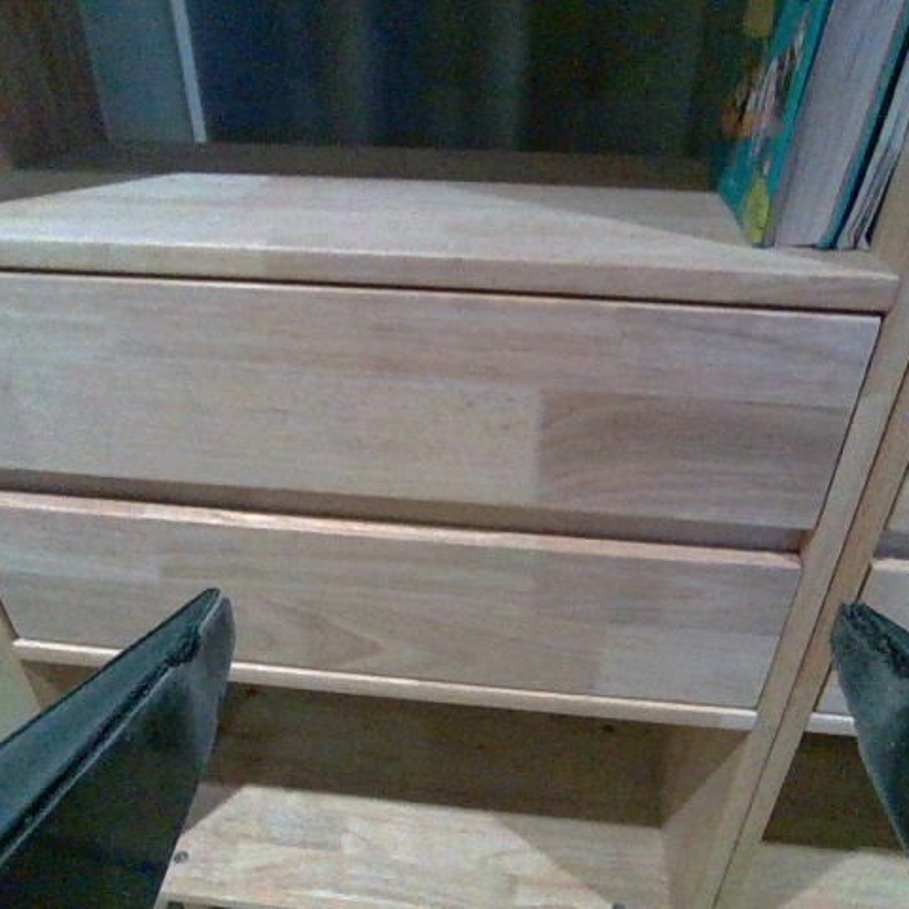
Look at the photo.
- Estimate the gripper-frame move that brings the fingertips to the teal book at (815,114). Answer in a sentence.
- Move 16.2 cm to the right, 3.5 cm up and 32.1 cm forward.
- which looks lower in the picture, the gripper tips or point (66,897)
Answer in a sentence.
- In the picture, point (66,897) appears lower than the gripper tips.
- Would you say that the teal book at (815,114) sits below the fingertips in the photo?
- No.
